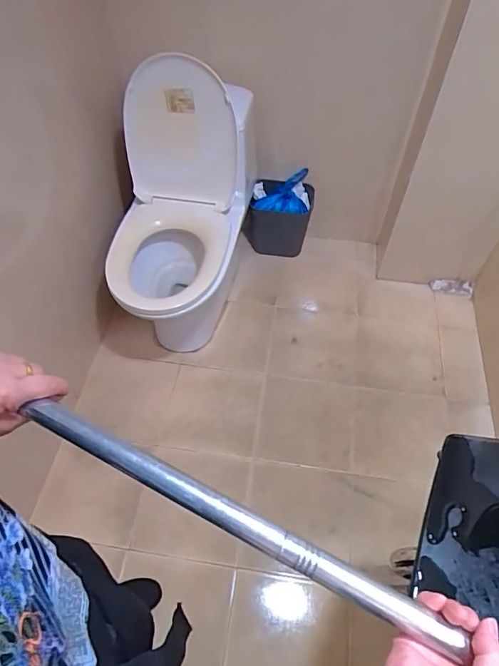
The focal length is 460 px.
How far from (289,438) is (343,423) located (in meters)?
0.18

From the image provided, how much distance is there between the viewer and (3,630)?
0.24 meters

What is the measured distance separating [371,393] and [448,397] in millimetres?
262

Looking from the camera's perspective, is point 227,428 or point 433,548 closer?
point 433,548

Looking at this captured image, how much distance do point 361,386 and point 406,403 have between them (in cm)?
15.7

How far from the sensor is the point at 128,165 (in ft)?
4.79

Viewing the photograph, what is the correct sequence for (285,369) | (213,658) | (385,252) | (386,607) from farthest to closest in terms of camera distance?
(385,252) > (285,369) > (213,658) > (386,607)

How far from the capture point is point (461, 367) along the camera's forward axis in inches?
64.91

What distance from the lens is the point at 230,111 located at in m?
1.33

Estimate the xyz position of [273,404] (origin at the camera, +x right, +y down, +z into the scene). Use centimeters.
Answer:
(8.0, 24.1, 155.7)

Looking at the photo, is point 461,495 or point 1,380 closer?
point 1,380

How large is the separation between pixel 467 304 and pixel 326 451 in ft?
2.92

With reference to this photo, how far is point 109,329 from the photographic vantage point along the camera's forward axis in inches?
64.16

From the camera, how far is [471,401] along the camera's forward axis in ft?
5.11

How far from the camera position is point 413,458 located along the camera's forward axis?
4.689 feet

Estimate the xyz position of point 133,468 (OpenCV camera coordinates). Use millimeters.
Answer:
(-99, 116, 397)

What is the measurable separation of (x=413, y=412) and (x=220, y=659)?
903mm

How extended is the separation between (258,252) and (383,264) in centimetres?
53.1

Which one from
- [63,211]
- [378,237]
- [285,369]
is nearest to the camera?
[63,211]

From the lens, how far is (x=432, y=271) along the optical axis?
74.98 inches

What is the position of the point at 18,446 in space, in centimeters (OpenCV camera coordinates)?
(-42.9, 21.0, 86.1)

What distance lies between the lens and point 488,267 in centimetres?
183.6
